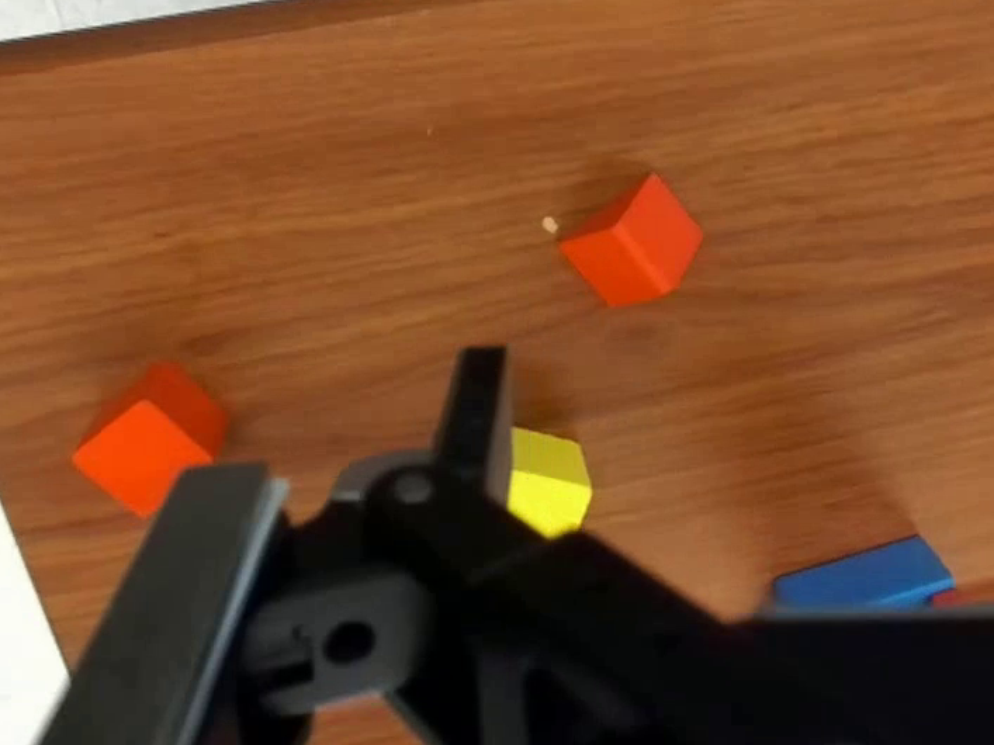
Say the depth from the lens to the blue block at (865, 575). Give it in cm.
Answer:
Somewhere near 38.2 centimeters.
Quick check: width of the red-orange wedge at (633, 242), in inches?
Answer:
Probably around 1.5 inches.
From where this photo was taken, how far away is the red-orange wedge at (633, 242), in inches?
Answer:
12.2 inches or so.
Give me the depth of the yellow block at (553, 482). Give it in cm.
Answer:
32.5 centimeters or so.
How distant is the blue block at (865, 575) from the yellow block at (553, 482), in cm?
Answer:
Best guess: 13.4 centimeters.
